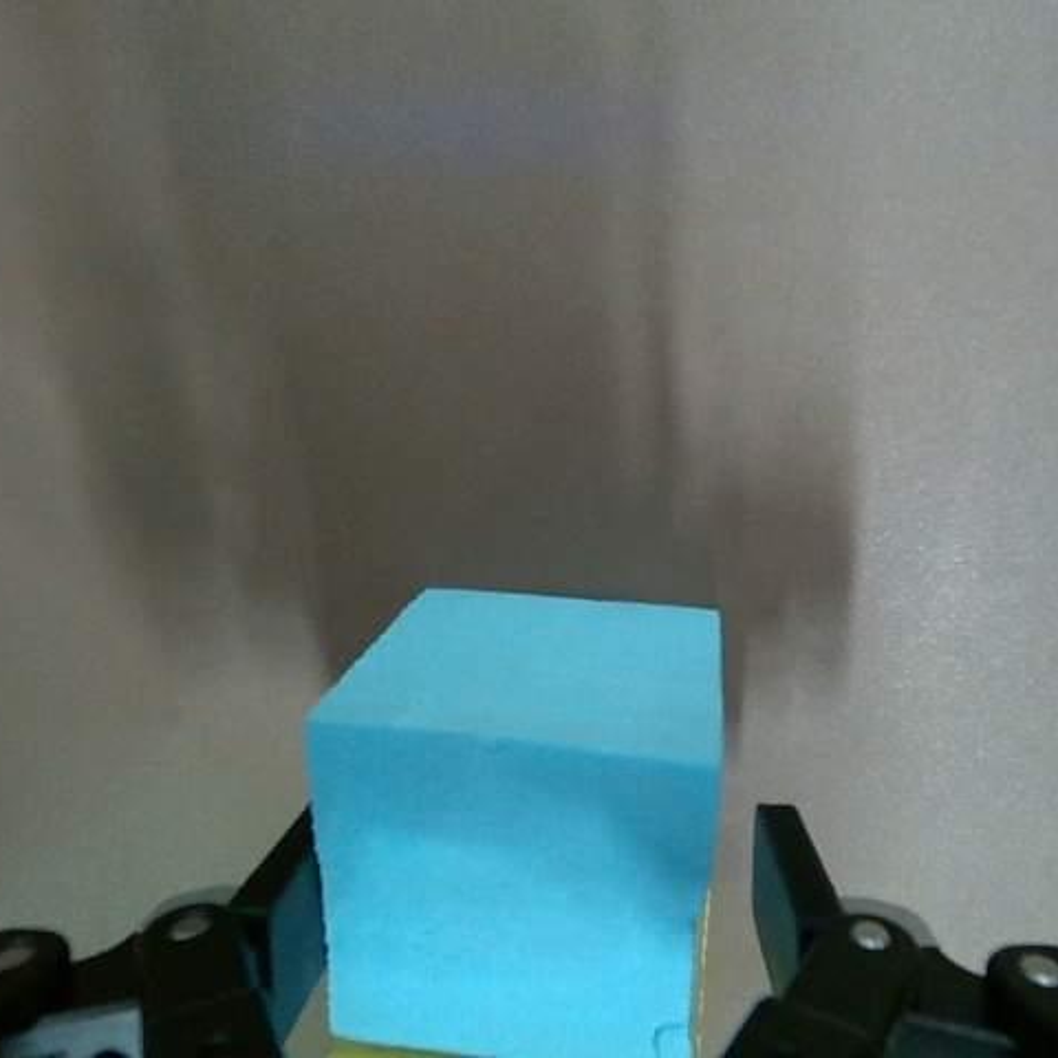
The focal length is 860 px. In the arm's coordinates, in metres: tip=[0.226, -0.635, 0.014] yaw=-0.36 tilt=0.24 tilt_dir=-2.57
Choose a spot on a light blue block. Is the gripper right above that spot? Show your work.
Light blue block: pixel (527, 818)
Going straight down, the gripper lands at: (554, 861)
Error right in the image ≈ 0.005 m, after correcting for the viewing angle (in raw pixels, the point is left of the landing spot)
Error up in the image ≈ 0.033 m
Image right, in the arm's axes = (cos(yaw), sin(yaw)) = (cos(-0.36), sin(-0.36)) = (0.936, -0.352)
Image up, in the arm's axes = (-sin(yaw), cos(yaw)) = (0.352, 0.936)
Move = error right × image right + error up × image up = 0.005 × (0.936, -0.352) + 0.033 × (0.352, 0.936) = (0.016, 0.029) m
New position = tip + move = (0.226, -0.635) + (0.016, 0.029) = (0.242, -0.606) m
Length of the move = √(0.016² + 0.029²) = 0.033 m
Lined up (within 0.02 m)? 0.033 ≥ 0.02, so no
